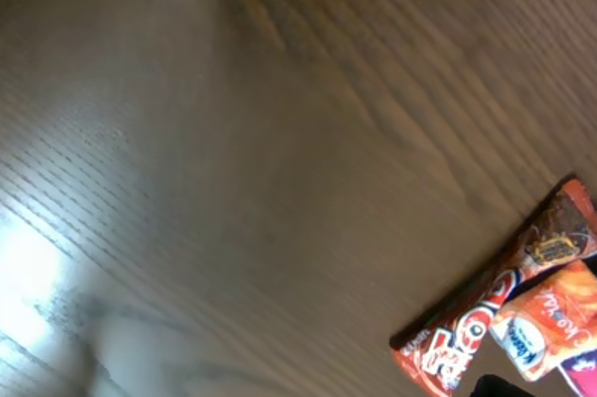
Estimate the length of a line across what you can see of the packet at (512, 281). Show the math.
Actual size ≈ 17.2 cm
Edges: (410, 378), (593, 207)
Size in pixels = √((593 − 410)² + (378 − 207)²) = 250 px
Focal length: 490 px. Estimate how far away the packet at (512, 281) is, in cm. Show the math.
Depth = focal length × actual size / size in pixels = 490 × 17.2 / 250 = 33.7 cm
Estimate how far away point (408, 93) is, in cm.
31.0
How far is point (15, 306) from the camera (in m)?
0.321
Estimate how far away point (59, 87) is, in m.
0.284
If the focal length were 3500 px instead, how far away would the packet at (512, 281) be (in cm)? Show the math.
Depth = focal length × actual size / size in pixels = 3500 × 17.2 / 250 = 240.8 cm
